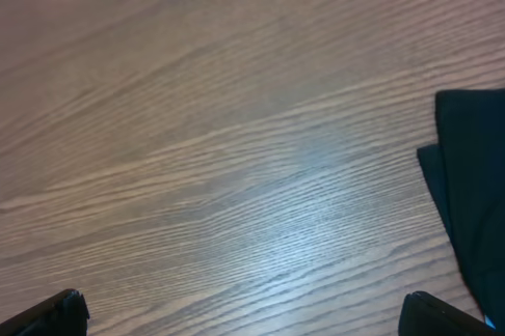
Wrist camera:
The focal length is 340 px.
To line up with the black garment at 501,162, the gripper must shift right.
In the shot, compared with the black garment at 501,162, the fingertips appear lower.
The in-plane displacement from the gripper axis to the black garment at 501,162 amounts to 0.219 metres to the right and 0.029 metres down.
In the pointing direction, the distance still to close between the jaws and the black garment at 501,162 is 0.197 metres.
